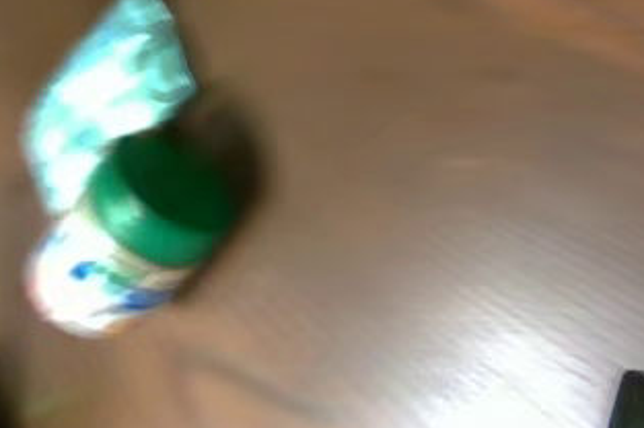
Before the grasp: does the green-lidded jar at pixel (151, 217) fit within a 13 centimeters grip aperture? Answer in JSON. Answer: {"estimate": true}
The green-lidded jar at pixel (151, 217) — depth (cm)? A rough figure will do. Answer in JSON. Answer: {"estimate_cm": 29}
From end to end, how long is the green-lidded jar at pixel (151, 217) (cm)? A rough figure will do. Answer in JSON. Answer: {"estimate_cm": 11}
